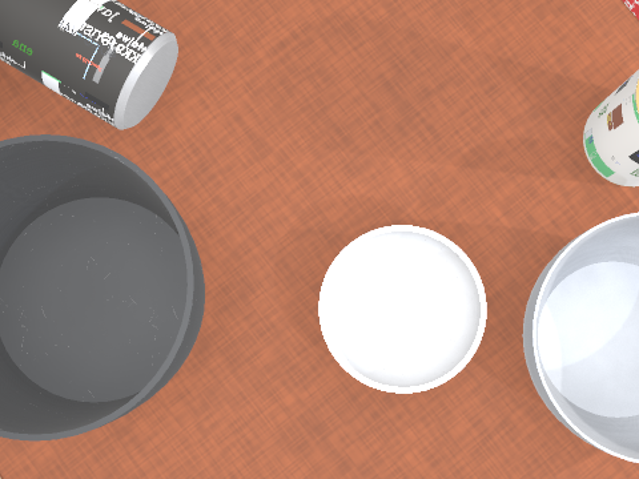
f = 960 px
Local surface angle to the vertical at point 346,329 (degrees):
47
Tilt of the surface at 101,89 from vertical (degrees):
50
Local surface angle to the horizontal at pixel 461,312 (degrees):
47
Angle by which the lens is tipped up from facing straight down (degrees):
7
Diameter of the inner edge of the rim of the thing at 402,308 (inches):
4
